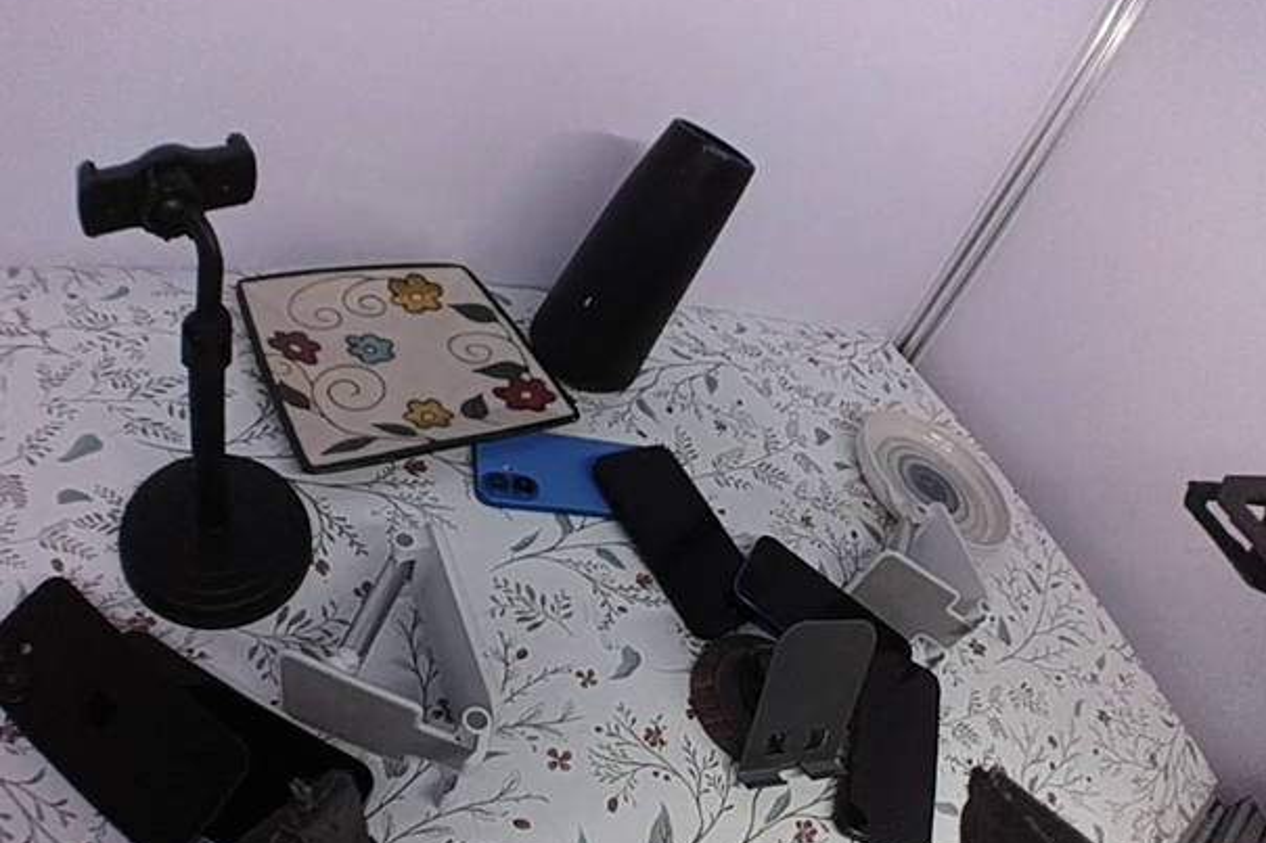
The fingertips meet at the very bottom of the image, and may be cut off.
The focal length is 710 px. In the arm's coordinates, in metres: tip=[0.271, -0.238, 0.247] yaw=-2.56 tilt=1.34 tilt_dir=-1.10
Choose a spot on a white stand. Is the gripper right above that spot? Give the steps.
White stand: pixel (921, 586)
Where the gripper would land: below the picture
Offset right in the picture ≈ 0.279 m
Offset up in the picture ≈ 0.268 m
Picture right, in the arm's axes = (cos(yaw), sin(yaw)) = (cos(-2.56), sin(-2.56)) = (-0.836, -0.549)
Picture up, in the arm's axes = (-sin(yaw), cos(yaw)) = (0.549, -0.836)
Move = offset right · picture right + offset up · picture up = 0.279 · (-0.836, -0.549) + 0.268 · (0.549, -0.836) = (-0.086, -0.377) m
Goal = tip + move = (0.271, -0.238) + (-0.086, -0.377) = (0.185, -0.615) m
Length of the move = √((-0.086)² + (-0.377)²) = 0.387 m
Lined up (within 0.02 m)? 0.387 ≥ 0.02, so no
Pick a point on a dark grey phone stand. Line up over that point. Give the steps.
Dark grey phone stand: pixel (806, 701)
Where the gripper would land: below the picture
Offset right in the picture ≈ 0.170 m
Offset up in the picture ≈ 0.160 m
Picture right, in the arm's axes = (cos(yaw), sin(yaw)) = (cos(-2.56), sin(-2.56)) = (-0.836, -0.549)
Picture up, in the arm's axes = (-sin(yaw), cos(yaw)) = (0.549, -0.836)
Move = offset right · picture right + offset up · picture up = 0.170 · (-0.836, -0.549) + 0.160 · (0.549, -0.836) = (-0.054, -0.227) m
Goal = tip + move = (0.271, -0.238) + (-0.054, -0.227) = (0.217, -0.465) m
Length of the move = √((-0.054)² + (-0.227)²) = 0.233 m
Already lined up (within 0.02 m)? 0.233 ≥ 0.02, so no
